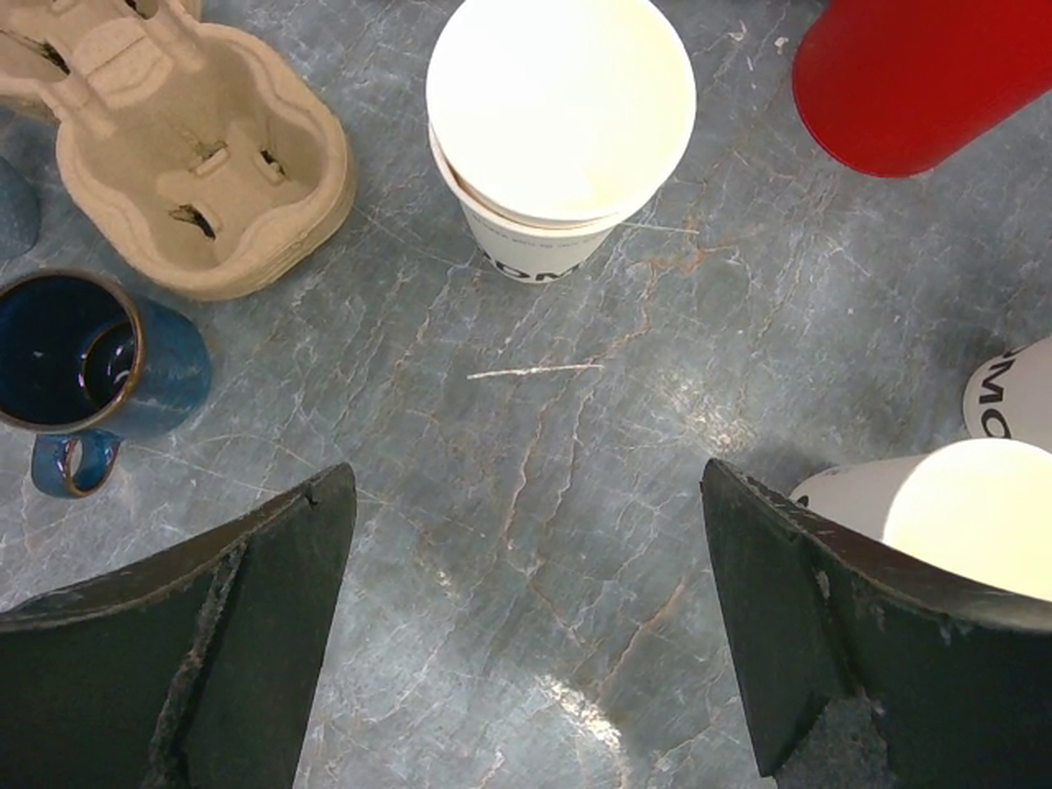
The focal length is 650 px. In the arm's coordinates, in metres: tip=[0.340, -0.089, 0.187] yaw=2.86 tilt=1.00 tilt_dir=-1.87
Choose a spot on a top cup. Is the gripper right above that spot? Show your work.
Top cup: pixel (561, 99)
Where the gripper would land: (524, 476)
Error right in the picture ≈ 0.013 m
Error up in the picture ≈ 0.129 m
Picture right, in the arm's axes = (cos(yaw), sin(yaw)) = (cos(2.86), sin(2.86)) = (-0.961, 0.278)
Picture up, in the arm's axes = (-sin(yaw), cos(yaw)) = (-0.278, -0.961)
Move = error right × picture right + error up × picture up = 0.013 × (-0.961, 0.278) + 0.129 × (-0.278, -0.961) = (-0.048, -0.120) m
Goal = tip + move = (0.340, -0.089) + (-0.048, -0.120) = (0.292, -0.209) m
Length of the move = √((-0.048)² + (-0.120)²) = 0.129 m
Lined up (within 0.02 m)? 0.129 ≥ 0.02, so no
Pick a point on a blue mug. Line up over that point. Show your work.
Blue mug: pixel (104, 365)
Where the gripper would land: (524, 476)
Error right in the picture ≈ -0.197 m
Error up in the picture ≈ 0.051 m
Picture right, in the arm's axes = (cos(yaw), sin(yaw)) = (cos(2.86), sin(2.86)) = (-0.961, 0.278)
Picture up, in the arm's axes = (-sin(yaw), cos(yaw)) = (-0.278, -0.961)
Move = error right × picture right + error up × picture up = -0.197 × (-0.961, 0.278) + 0.051 × (-0.278, -0.961) = (0.175, -0.104) m
Goal = tip + move = (0.340, -0.089) + (0.175, -0.104) = (0.515, -0.193) m
Length of the move = √(0.175² + (-0.104)²) = 0.204 m
Already lined up (within 0.02 m)? 0.204 ≥ 0.02, so no
